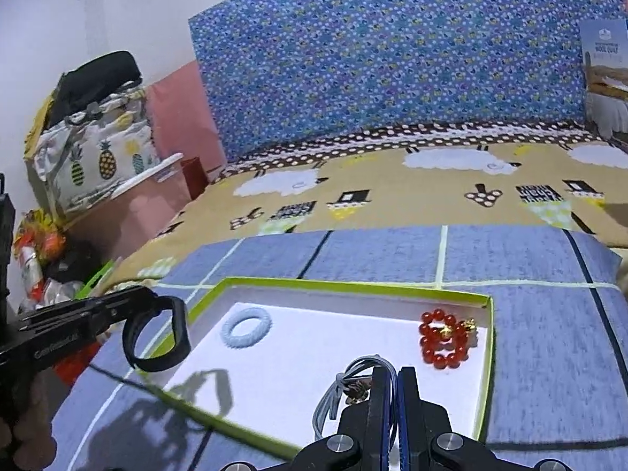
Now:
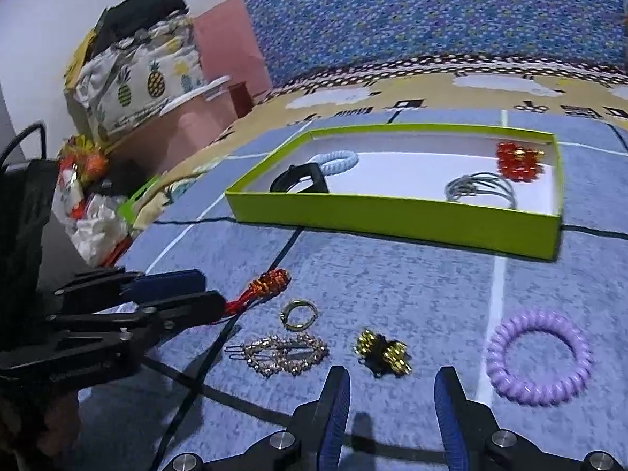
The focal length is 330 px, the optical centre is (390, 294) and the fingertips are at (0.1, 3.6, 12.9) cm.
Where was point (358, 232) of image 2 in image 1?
[262, 448]
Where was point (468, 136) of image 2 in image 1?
[394, 299]
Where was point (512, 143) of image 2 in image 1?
[441, 310]
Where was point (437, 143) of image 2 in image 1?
[359, 305]
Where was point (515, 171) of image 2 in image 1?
[440, 356]
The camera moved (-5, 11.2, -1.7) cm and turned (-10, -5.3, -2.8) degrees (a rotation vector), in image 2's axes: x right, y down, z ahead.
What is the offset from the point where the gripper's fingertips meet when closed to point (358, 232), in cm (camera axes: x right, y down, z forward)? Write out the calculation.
Match in image 1: (262, 448)
Lens distortion: too large to triangulate
Estimated depth ≈ 23.8 cm
Right of the camera = (x - centre x) × depth / focal length = (358 - 390) × 23.8 / 330 = -2.3 cm
Down from the camera = (y - centre y) × depth / focal length = (232 - 294) × 23.8 / 330 = -4.5 cm
From the fingertips = (right, down, depth) - fingertips = (-2.3, -4.5, 23.8) - (0.1, 3.6, 12.9) = (-2.4, -8.1, 10.9) cm
Between the fingers? no
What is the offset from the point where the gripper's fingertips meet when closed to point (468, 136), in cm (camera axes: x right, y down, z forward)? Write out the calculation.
Match in image 1: (394, 299)
Lens distortion: too large to triangulate
Estimated depth ≈ 29.3 cm
Right of the camera ≈ 7.8 cm
Down from the camera ≈ -15.6 cm
From the fingertips = (right, down, depth) - fingertips = (7.8, -15.6, 29.3) - (0.1, 3.6, 12.9) = (7.7, -19.2, 16.4) cm
Between the fingers? no
